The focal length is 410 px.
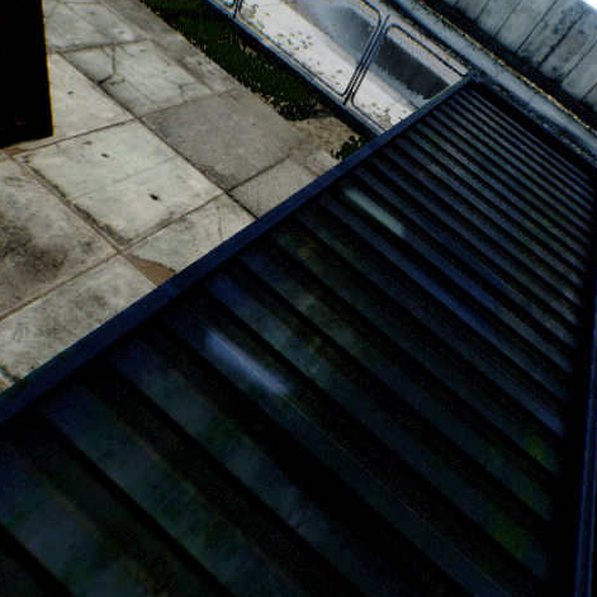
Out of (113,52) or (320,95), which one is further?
(320,95)

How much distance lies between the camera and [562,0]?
52.4 feet

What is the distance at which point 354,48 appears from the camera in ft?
42.4

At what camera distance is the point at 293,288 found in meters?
2.43

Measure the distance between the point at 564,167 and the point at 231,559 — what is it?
6.18 m

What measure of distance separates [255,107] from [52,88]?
12.0ft

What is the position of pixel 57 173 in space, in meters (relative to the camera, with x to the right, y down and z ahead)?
(-3.37, -1.78, 5.81)

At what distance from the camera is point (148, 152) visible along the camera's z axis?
6.67 meters

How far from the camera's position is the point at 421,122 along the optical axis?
442 cm

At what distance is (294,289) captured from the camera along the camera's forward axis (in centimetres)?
243

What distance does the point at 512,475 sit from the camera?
2.28 m

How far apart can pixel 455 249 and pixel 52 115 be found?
19.4 feet

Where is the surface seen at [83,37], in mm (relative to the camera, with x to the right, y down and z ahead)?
(-4062, -4959, 7655)

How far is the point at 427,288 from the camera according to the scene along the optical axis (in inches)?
113

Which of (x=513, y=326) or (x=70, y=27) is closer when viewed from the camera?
(x=513, y=326)

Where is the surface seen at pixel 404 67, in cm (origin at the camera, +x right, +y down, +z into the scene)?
(378, -815, 1371)

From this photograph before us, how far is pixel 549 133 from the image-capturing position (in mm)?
5578

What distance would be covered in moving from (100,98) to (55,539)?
7377 mm

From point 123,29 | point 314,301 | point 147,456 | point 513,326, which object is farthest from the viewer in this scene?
point 123,29

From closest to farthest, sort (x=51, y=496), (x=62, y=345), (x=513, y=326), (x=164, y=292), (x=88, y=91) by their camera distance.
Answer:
1. (x=51, y=496)
2. (x=164, y=292)
3. (x=513, y=326)
4. (x=62, y=345)
5. (x=88, y=91)

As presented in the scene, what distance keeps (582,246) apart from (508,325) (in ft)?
6.92

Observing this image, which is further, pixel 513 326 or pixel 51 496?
pixel 513 326

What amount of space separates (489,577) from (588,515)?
0.73 meters
